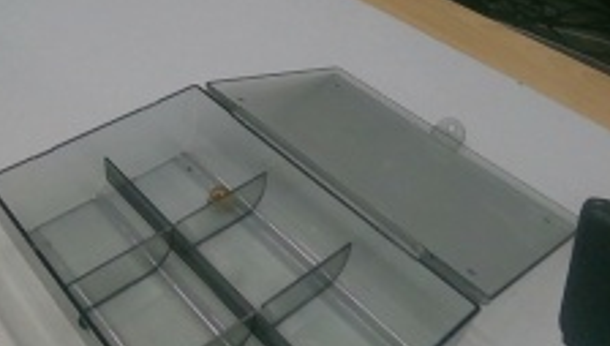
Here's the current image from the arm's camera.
What is the distance between the camera and point (336, 69)? Answer in inches. Reply in plain English. Around 16.6 in.
Please tell me the depth of point (341, 25) as seen from the camera. Answer in inches. Reply in plain English. The depth is 18.7 in.
Could you work out the distance between point (524, 167) and point (581, 14)? Answer in inches. Reply in plain English. It comes to 69.9 in.
Give me the range from the camera to point (581, 14). Answer in inches. Reply in plain English. Its depth is about 76.5 in.
